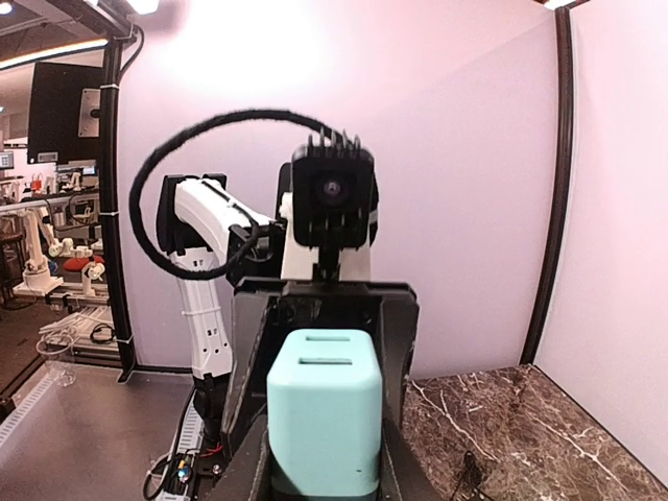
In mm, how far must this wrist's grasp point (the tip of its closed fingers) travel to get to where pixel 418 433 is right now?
591

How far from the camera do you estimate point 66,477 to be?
0.383 metres

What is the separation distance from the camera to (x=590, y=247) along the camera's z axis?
0.665 m

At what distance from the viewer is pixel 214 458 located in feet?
1.607

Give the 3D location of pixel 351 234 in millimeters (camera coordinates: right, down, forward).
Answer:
(13, -8, 167)

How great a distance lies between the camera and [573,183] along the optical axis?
71.8 cm

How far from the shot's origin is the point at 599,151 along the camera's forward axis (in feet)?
2.033

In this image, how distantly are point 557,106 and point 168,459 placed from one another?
1.112 meters

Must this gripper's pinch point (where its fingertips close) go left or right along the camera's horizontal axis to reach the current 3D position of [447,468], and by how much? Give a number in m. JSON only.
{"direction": "right", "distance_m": 0.203}

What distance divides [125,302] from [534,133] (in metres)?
1.006

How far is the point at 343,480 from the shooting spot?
0.069m

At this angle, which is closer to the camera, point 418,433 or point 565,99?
point 418,433

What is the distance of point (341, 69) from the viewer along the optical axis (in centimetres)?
63.1

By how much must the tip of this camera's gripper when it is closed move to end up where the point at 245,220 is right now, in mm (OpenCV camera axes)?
(-77, -82, 249)

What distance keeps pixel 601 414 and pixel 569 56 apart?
840mm

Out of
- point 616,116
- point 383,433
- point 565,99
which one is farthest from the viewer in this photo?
point 565,99

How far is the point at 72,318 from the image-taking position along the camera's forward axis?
812 millimetres

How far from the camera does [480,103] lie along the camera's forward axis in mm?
683

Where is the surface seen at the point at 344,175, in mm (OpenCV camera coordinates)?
(9, -33, 152)

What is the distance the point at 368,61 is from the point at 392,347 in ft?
2.093

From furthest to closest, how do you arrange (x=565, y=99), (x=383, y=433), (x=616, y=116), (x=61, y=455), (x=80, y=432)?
(x=565, y=99)
(x=616, y=116)
(x=80, y=432)
(x=61, y=455)
(x=383, y=433)

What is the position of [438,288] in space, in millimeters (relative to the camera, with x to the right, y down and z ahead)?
(258, 83, 775)

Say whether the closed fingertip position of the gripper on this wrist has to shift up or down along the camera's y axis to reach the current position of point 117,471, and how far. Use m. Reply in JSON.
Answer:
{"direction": "down", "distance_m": 0.296}

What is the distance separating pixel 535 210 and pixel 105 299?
1274 millimetres

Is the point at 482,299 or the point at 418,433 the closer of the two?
the point at 418,433

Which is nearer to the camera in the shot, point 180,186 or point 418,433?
point 180,186

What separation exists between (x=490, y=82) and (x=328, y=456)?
32.31 inches
